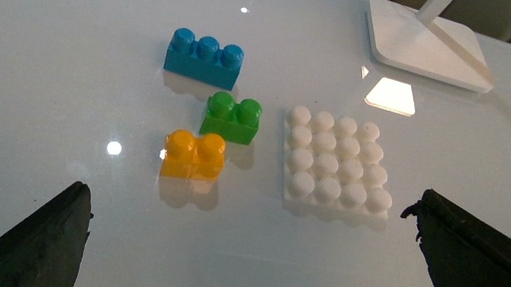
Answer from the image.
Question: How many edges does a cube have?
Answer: A cube has twelve edges.

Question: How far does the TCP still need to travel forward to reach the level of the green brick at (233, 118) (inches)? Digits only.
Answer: 12.3

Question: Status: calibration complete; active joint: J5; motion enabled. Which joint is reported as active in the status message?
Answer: The active joint is reported as J5.

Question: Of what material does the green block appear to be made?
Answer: The green block appears to be made of plastic.

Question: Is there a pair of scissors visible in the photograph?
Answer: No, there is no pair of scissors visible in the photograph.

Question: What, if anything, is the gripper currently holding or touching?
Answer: Nothing

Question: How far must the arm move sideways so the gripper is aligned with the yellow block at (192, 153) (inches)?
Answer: left 1.2

